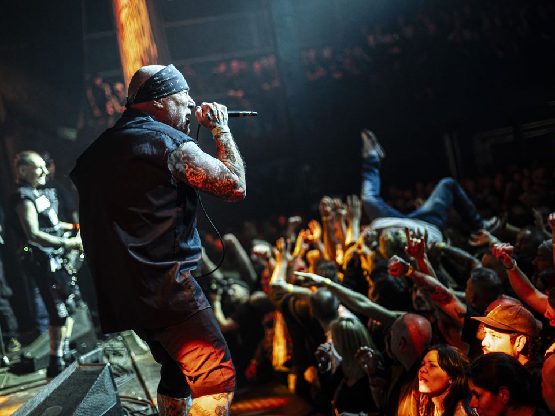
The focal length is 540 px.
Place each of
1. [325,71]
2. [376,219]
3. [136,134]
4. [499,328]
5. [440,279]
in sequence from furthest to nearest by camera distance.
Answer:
[325,71]
[376,219]
[440,279]
[499,328]
[136,134]

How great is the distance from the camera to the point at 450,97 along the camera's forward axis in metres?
9.38

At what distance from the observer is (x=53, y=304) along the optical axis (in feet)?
14.9

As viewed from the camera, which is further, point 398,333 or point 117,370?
point 117,370

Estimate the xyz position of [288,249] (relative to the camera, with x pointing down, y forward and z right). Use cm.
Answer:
(32, 408, 9)

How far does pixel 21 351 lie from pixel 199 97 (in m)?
5.15

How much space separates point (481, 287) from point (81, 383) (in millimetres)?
2005

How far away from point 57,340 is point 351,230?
277 cm

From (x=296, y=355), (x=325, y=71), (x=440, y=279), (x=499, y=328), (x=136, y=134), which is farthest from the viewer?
(x=325, y=71)

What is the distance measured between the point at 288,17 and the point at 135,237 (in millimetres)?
9327

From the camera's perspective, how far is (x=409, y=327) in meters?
2.56

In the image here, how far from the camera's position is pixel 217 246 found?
7289mm

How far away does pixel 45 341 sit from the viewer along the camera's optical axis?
15.1ft

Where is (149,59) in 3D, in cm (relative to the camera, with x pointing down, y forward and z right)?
(-113, 405, -97)

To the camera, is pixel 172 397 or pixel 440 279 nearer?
pixel 172 397

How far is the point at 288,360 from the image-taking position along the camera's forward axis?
4294 mm

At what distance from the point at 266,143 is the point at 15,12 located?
5537mm

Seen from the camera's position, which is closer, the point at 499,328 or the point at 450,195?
the point at 499,328

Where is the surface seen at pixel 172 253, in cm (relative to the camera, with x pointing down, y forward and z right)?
(15, 171, -34)

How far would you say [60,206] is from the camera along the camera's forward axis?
4.63m

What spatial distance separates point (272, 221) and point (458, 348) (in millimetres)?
5819

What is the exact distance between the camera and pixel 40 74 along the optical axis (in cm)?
501

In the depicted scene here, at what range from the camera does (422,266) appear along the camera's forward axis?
2.92 m
